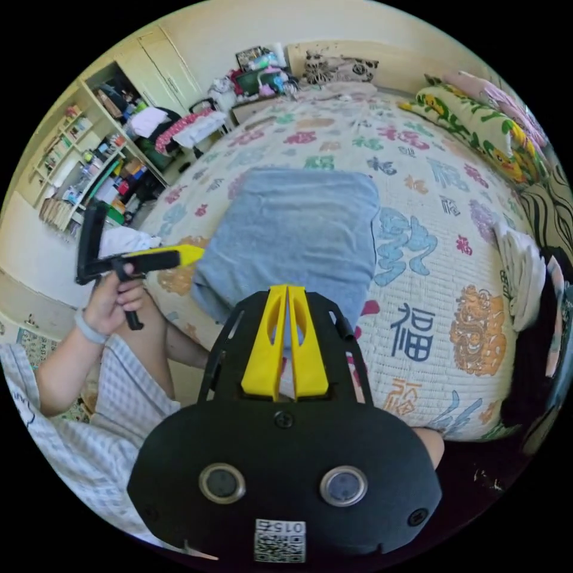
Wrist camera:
Which is the more distant of the spot at column 205, row 237 and the spot at column 409, row 409?
spot at column 205, row 237

Which is the more distant of the spot at column 225, row 201 and the spot at column 191, row 298?
spot at column 225, row 201

Which is the more distant of the spot at column 261, row 427 and the spot at column 305, row 364?
spot at column 305, row 364

The spot at column 366, row 336 to the spot at column 305, row 364, how far, in centimetres? No need to be exact. Just the number.
21

